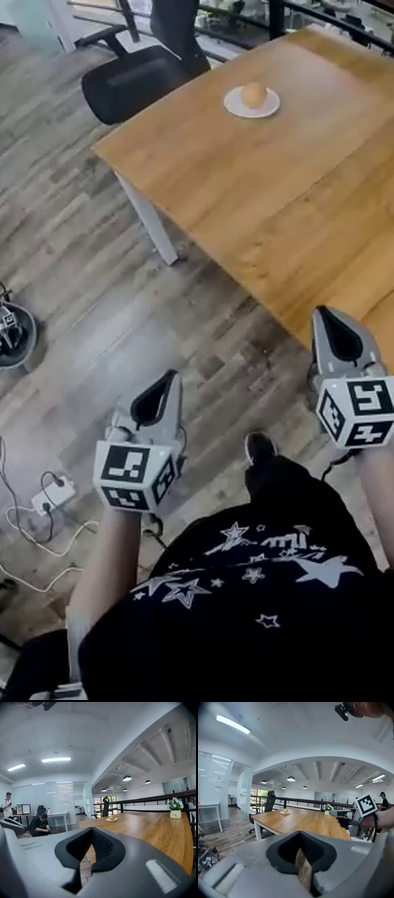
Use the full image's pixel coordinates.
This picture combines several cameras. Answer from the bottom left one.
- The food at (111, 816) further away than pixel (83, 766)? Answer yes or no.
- No.
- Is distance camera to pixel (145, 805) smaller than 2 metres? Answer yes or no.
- No.
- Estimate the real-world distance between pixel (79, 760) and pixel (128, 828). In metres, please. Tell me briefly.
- It comes to 3.67 metres.
